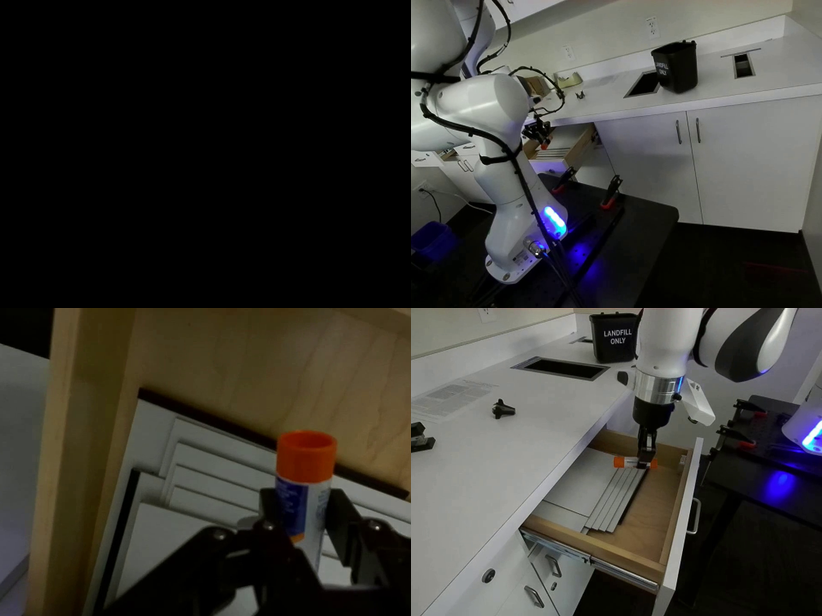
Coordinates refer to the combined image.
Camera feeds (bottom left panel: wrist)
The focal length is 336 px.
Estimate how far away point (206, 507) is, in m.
0.275
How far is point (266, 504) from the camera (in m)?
0.149
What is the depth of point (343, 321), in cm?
23.4
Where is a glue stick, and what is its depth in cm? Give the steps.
Position in the image: (306, 458)
Opposite edges: (277, 498), (327, 503)
Size in pixels = sqrt((327 - 277)^2 + (503 - 498)^2) = 50 px
True size: about 2.4 cm
Depth = focal length * true size / size in pixels = 336 * 2.4 / 50 = 16.1 cm
